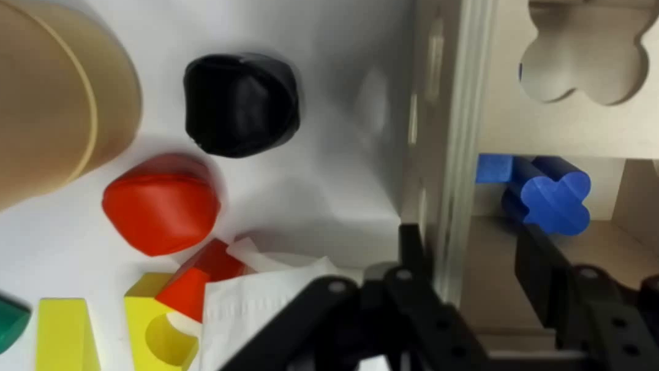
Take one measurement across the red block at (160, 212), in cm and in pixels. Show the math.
Physical size ≈ 4.6 cm
Opposite edges: (160, 255), (161, 172)
Size in pixels = √((161 − 160)² + (255 − 172)²) = 83 px
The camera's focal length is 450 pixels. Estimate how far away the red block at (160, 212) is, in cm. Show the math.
Depth = focal length × physical size ÷ size in pixels = 450 × 4.6 ÷ 83 = 24.9 cm
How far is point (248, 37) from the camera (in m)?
0.243
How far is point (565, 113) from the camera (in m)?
0.125
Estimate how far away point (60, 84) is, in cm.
19.2
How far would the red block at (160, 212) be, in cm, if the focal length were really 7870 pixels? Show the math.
Depth = focal length × physical size ÷ size in pixels = 7870 × 4.6 ÷ 83 = 436.2 cm
